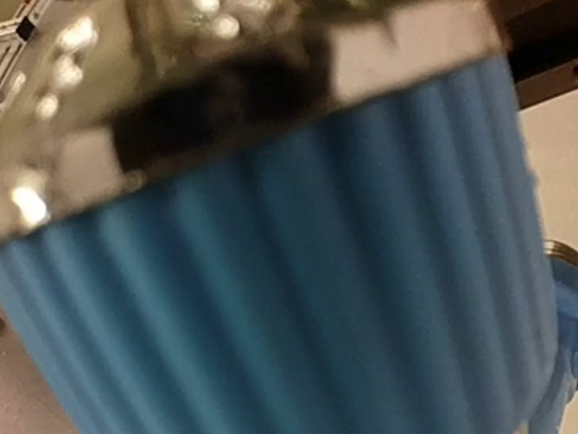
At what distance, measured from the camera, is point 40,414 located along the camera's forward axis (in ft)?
1.420

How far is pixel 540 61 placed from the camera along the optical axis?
12.4 centimetres

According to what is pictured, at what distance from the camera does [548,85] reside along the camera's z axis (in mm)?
132

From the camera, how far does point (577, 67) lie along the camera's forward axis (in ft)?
0.408

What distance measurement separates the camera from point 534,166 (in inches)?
16.01

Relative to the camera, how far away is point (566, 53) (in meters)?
0.120
